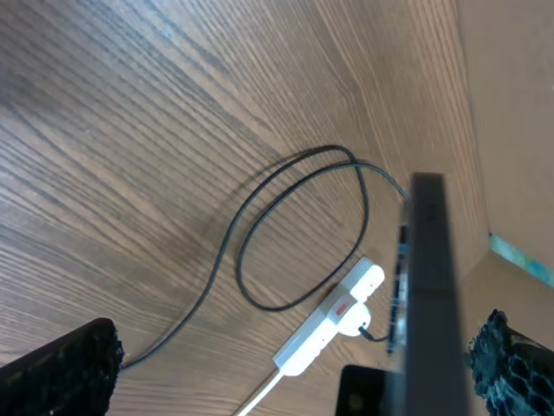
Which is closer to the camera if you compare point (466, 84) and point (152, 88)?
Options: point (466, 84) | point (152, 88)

point (152, 88)

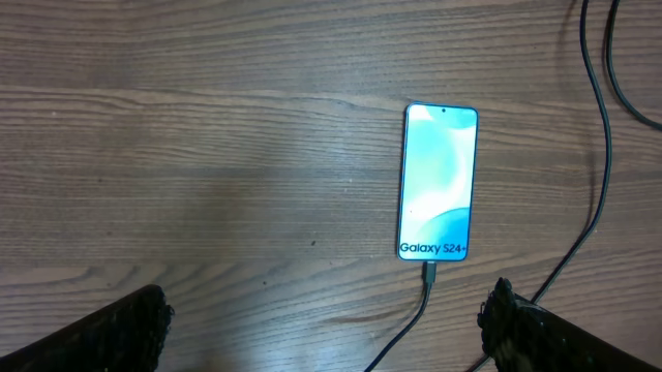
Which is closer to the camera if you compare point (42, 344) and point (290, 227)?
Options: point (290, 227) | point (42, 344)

point (42, 344)

